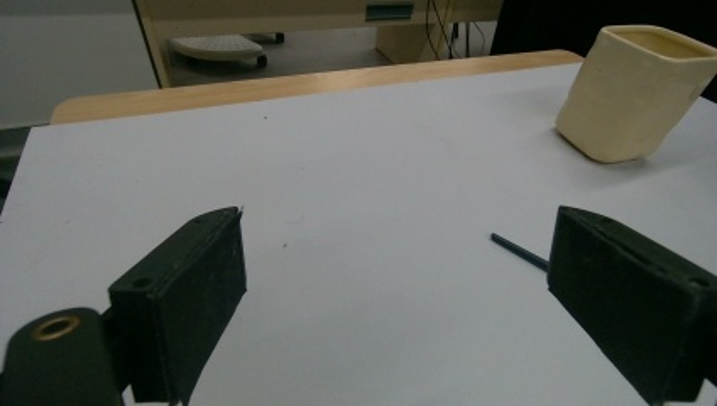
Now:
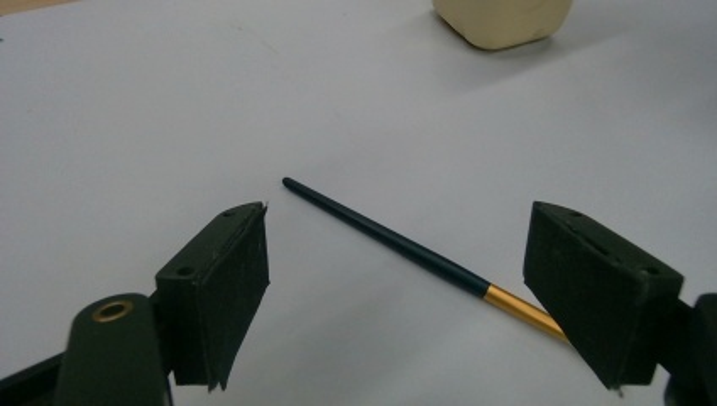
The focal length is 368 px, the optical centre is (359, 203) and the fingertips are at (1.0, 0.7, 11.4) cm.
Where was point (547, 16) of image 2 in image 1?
[647, 144]
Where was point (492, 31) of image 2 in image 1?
[611, 148]
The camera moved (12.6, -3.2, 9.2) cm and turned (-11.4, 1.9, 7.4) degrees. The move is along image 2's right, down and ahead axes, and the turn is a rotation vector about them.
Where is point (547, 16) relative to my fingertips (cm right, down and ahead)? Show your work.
In image 1: (647, 144)
Lens distortion: small
With the camera's turn undone = (647, 144) rotated by (11.4, -1.9, -7.4) degrees = (630, 30)
Disparity in x = 630 - 547 = 83 px
Pixels from centre = 630 - 359 = 271 px
Depth = (focal length * move right - pixels from centre * move ahead) / disparity = (368 * 12.6 - 271 * 9.2) / 83 = (4636.8 - 2493.2) / 83 = 2143.6 / 83 = 25.8 cm
Right of the camera: about 13.3 cm
Down from the camera: about -13.2 cm
Offset = (right, down, depth) - fingertips = (13.3, -13.2, 25.8) - (1.0, 0.7, 11.4) = (12.3, -13.9, 14.4) cm
Between the fingers? no
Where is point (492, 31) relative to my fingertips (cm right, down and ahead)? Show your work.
In image 1: (611, 148)
Lens distortion: small
With the camera's turn undone = (611, 148) rotated by (11.4, -1.9, -7.4) degrees = (594, 39)
Disparity in x = 594 - 492 = 102 px
Pixels from centre = 594 - 359 = 235 px
Depth = (focal length * move right - pixels from centre * move ahead) / disparity = (368 * 12.6 - 235 * 9.2) / 102 = (4636.8 - 2162) / 102 = 2474.8 / 102 = 24.3 cm
Right of the camera = (x - centre x) * depth / focal length = (492 - 359) * 24.3 / 368 = 8.8 cm
Down from the camera = (y - centre y) * depth / focal length = (31 - 203) * 24.3 / 368 = -11.4 cm
Offset = (right, down, depth) - fingertips = (8.8, -11.4, 24.3) - (1.0, 0.7, 11.4) = (7.8, -12.1, 12.9) cm
Between the fingers? no
